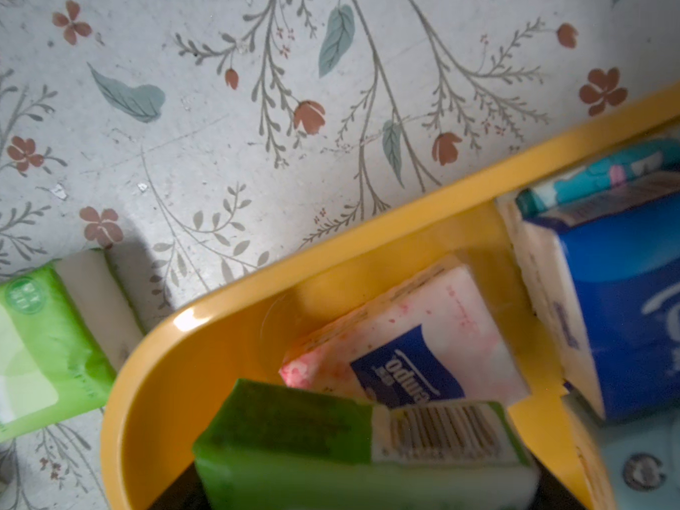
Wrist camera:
Q1. Looking at this frame, how far are the fingertips from the lime-green packet @ (13, 355)?
A1. Close to 13.2 centimeters.

